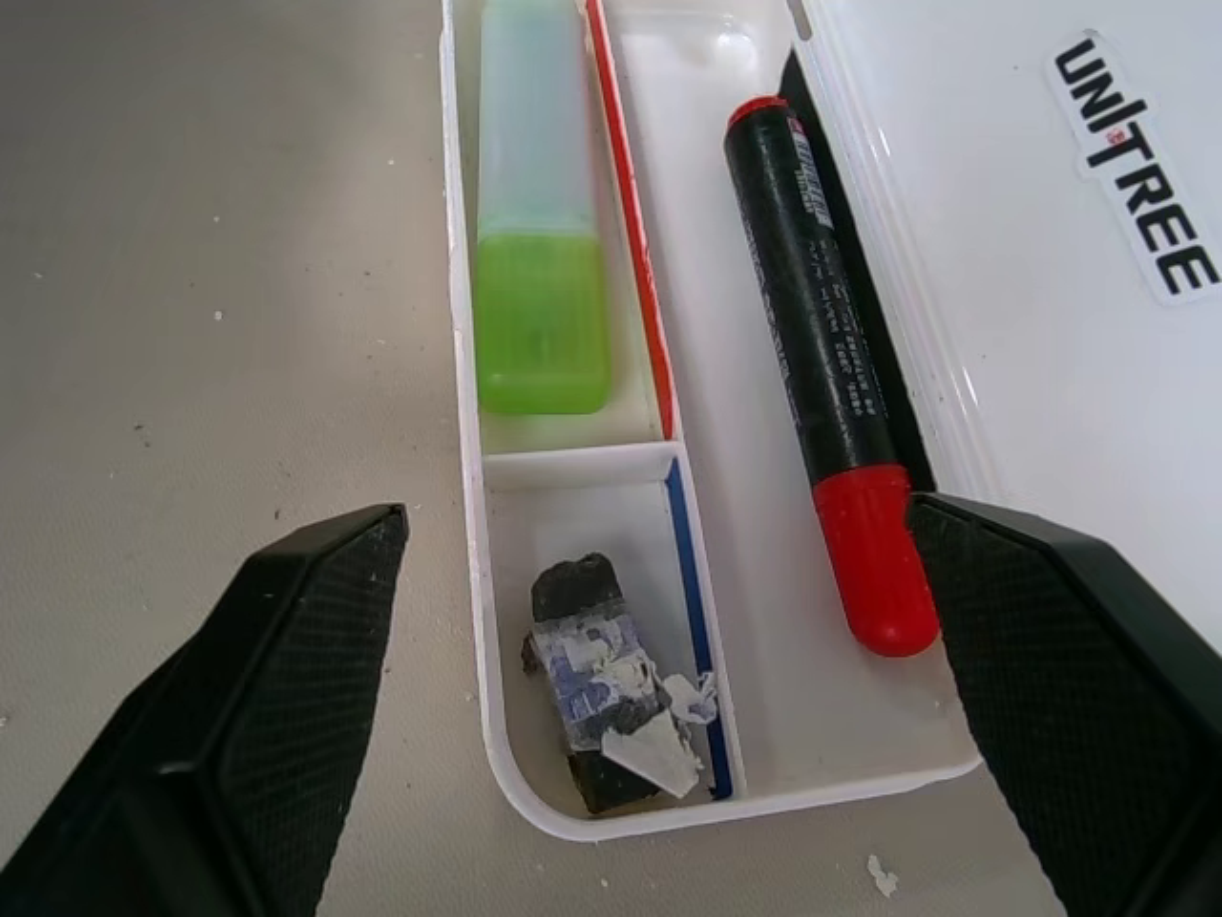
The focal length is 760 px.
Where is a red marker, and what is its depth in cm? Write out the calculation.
Position in the image: (860, 482)
Edges: (787, 388), (870, 367)
Size in pixels = √((870 - 787)² + (388 - 367)²) = 86 px
Actual size ≈ 1.6 cm
Distance from the camera = focal length × actual size / size in pixels = 760 × 1.6 / 86 = 14.1 cm
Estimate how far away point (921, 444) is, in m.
0.14
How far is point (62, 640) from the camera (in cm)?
13.4
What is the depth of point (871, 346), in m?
0.15
